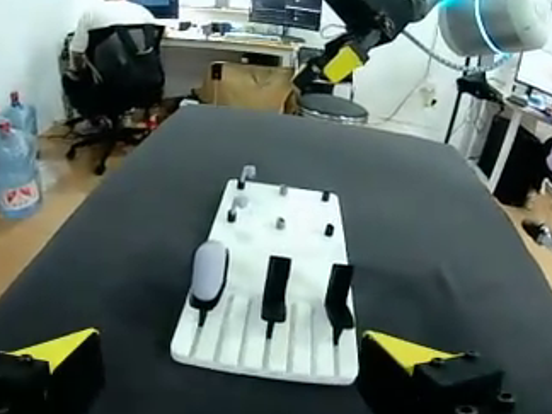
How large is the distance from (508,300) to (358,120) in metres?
1.267

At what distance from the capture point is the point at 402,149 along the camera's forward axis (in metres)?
0.739

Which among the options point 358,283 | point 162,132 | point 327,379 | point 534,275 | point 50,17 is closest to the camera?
point 327,379

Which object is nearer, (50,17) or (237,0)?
(50,17)

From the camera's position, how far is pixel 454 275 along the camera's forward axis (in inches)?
16.04

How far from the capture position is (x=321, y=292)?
0.350 metres

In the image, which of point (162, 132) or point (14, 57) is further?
point (14, 57)

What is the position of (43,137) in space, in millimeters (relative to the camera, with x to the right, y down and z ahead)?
(-1723, -531, 2242)

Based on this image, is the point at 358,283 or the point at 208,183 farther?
the point at 208,183

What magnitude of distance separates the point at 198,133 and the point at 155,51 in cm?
136.7

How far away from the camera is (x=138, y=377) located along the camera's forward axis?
24.6cm

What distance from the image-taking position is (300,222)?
1.473 ft

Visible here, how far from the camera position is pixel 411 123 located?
300.5cm

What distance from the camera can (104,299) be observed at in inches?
12.09

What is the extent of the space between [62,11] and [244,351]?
2844 millimetres

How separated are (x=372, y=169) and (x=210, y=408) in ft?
1.634

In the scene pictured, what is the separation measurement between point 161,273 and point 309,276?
15.3 cm

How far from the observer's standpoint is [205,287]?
0.947 feet

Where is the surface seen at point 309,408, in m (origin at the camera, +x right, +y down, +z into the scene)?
(0.030, 0.155, 0.248)

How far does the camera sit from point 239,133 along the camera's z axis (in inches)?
27.27

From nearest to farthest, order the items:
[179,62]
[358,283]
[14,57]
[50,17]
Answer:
[358,283], [14,57], [50,17], [179,62]

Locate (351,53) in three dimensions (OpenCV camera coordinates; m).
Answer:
(0.084, -0.161, 0.350)

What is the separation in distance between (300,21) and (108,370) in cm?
279.3
